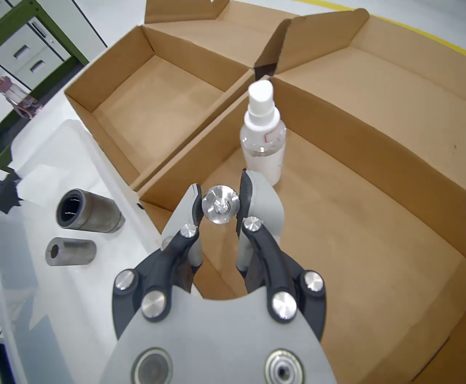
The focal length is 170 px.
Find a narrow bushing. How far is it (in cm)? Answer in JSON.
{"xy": [70, 250], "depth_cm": 22.6}
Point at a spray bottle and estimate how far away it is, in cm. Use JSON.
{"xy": [262, 141], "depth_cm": 13.1}
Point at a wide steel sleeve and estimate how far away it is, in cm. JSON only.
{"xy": [85, 214], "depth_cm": 20.9}
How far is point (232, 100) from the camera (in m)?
0.214
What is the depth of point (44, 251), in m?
0.279
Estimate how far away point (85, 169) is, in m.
0.284
